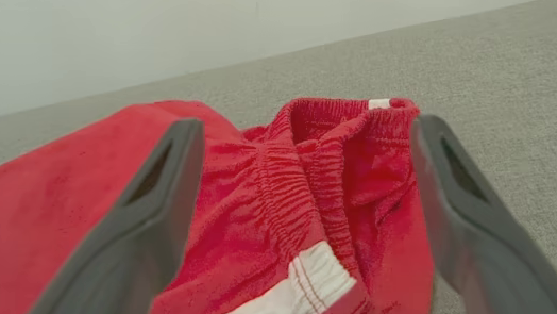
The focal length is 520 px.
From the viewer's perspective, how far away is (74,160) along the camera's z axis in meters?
0.265

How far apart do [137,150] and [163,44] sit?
45.8 centimetres

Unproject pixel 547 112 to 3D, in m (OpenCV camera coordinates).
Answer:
(0.153, -0.025, 0.284)

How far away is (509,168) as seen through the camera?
25.8 centimetres

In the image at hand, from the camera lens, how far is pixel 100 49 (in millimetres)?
709

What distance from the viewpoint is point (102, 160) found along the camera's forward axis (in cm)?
26.3

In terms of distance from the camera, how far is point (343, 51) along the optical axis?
440 millimetres

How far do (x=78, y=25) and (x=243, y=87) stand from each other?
36.9 centimetres

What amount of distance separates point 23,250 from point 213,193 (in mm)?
87

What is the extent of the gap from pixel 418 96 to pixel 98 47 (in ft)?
1.669

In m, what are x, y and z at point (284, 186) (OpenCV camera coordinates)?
(0.003, 0.011, 0.210)

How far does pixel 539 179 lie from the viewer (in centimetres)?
24.7

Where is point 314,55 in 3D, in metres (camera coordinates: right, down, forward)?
(0.031, -0.089, 0.450)

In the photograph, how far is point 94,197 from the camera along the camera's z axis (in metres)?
0.252

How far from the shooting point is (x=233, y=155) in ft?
0.769

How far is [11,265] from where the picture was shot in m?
0.237

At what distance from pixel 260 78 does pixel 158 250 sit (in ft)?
1.177
